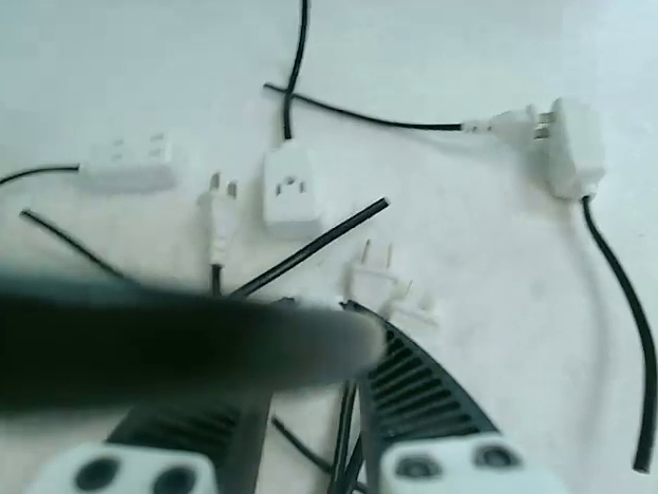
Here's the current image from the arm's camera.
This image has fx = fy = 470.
**I want to know how far the loose white two-prong plug at (374,270) is from the camera.
(1) 83.9 cm
(2) 43.6 cm
(3) 161.3 cm
(4) 22.7 cm**
(4)

**Which one's further back, point (466,204) or point (335,45)?
(1) point (466,204)
(2) point (335,45)**
(2)

**How far is point (146,61) located from the socket block at (286,186)?
(1) 26.8 cm
(2) 6.1 cm
(3) 10.0 cm
(4) 16.4 cm**
(4)

**So how far away from us is the socket block at (286,186) in this picture?
(1) 13.9 cm
(2) 24.2 cm
(3) 4.6 cm
(4) 8.0 cm**
(2)

**Given 40 cm, is point (67,252) nearer the camera than that?
(1) No
(2) Yes**
(2)

